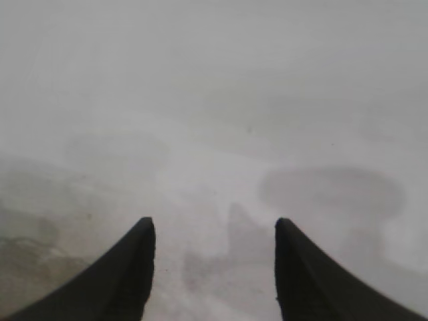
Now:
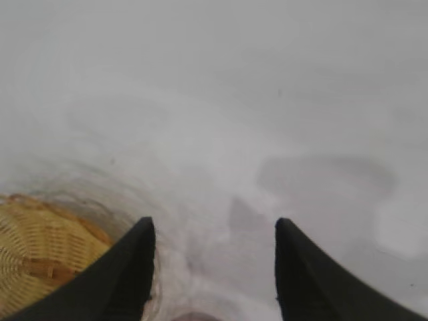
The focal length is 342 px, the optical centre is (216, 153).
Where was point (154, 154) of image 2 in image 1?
[132, 203]
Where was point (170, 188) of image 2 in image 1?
hidden
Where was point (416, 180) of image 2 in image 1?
[397, 206]
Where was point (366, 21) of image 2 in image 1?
[325, 52]
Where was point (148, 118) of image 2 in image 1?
[124, 168]
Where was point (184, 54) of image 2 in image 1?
[154, 100]
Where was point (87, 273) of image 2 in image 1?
on the gripper
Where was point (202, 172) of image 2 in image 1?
[182, 218]
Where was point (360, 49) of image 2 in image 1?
[323, 79]
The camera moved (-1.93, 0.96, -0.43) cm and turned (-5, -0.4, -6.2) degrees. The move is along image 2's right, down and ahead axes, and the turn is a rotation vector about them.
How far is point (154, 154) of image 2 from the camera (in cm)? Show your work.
In image 1: (132, 203)
Lens distortion: small
Without the rotation = (132, 203) rotated by (5, 0.4, 6.2) degrees = (132, 164)
Shift in x = 132 - 154 = -22 px
Pixels from centre = 132 - 216 = -84 px
Depth = (focal length * move right - pixels from centre * move ahead) / shift = (342 * (-1.93) - (-84) * (-0.43)) / (-22) = (-660.06 - 36.12) / (-22) = -696.18 / (-22) = 31.6 cm
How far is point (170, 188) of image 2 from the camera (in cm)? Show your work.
In image 1: hidden, so can't triangulate
Depth by eye ~ 30.6 cm
